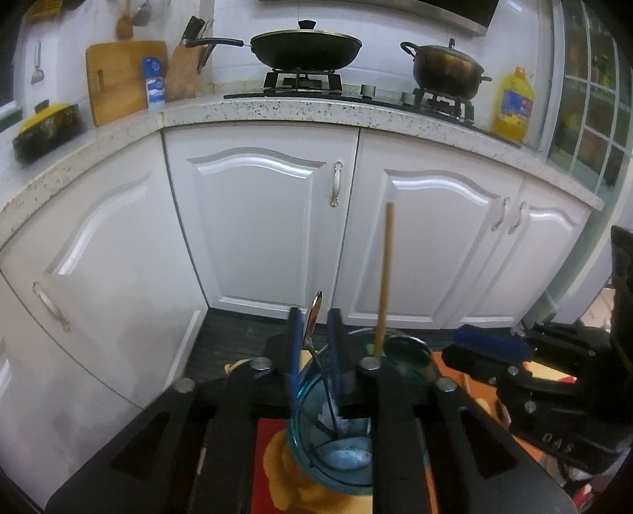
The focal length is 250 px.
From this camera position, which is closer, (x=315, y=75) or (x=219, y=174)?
(x=219, y=174)

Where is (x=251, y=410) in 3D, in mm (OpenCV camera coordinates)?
(-19, 46, 63)

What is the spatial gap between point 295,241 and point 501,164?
0.559m

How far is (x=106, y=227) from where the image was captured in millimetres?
339

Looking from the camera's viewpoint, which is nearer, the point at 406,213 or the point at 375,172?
the point at 375,172

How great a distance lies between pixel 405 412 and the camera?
0.060 m

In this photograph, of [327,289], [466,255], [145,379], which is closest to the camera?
[145,379]

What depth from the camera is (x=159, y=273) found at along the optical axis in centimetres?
54.5

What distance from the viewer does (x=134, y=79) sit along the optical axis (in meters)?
0.483

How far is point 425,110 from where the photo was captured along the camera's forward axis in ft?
1.528

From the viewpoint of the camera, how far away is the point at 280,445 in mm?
213

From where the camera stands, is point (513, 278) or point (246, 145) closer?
point (246, 145)

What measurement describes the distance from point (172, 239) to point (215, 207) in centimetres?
15.5

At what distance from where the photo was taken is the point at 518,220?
1.716 feet

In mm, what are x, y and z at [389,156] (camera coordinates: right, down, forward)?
(153, -210, 473)

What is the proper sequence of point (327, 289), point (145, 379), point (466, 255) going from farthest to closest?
point (327, 289), point (466, 255), point (145, 379)

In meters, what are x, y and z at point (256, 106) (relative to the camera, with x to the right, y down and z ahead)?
(-0.113, -0.288, 0.402)

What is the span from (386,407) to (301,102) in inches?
18.50

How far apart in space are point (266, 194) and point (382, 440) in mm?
555

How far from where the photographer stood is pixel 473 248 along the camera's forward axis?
605 mm

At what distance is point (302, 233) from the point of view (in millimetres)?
622

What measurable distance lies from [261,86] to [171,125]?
0.587m

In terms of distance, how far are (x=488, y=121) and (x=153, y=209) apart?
4.279 feet
